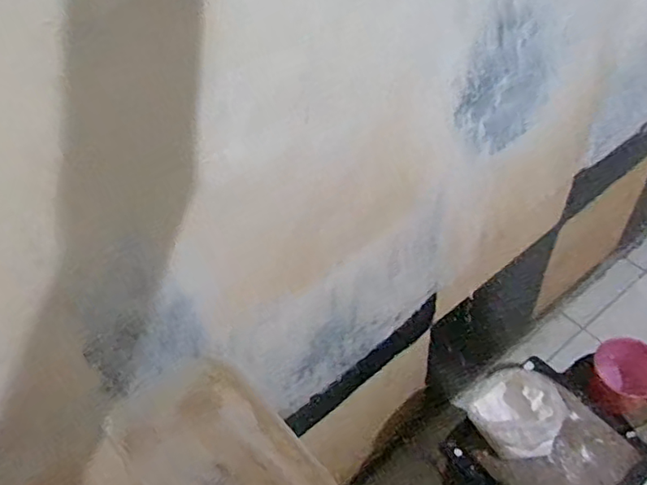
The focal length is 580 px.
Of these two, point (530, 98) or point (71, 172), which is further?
point (530, 98)

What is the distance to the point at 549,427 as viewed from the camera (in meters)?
1.049

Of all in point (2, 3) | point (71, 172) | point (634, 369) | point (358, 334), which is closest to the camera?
point (2, 3)

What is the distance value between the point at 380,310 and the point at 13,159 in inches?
25.32

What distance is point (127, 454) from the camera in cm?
45.3

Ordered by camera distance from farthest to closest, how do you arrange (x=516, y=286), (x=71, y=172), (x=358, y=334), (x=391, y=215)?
(x=516, y=286), (x=358, y=334), (x=391, y=215), (x=71, y=172)

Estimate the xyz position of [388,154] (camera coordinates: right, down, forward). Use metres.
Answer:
(0.081, -0.110, 0.725)

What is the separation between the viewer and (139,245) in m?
0.514

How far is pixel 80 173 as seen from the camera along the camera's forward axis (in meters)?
0.448

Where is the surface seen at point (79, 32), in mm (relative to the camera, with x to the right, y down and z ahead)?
(-163, -139, 388)

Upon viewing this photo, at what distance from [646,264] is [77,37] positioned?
5.520 ft

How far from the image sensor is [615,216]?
5.229ft

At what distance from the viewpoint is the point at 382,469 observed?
4.535ft

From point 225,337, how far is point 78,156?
0.327 metres

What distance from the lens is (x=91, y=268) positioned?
0.507 m

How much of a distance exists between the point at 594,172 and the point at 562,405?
48.3 cm

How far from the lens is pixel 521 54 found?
0.758m

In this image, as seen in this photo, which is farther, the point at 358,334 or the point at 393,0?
the point at 358,334

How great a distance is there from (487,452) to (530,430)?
0.097 m

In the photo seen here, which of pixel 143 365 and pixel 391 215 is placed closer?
pixel 143 365

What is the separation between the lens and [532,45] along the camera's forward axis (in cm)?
75.9

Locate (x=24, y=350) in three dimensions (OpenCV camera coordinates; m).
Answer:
(-0.266, 0.096, 0.520)

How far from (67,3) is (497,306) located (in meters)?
1.359
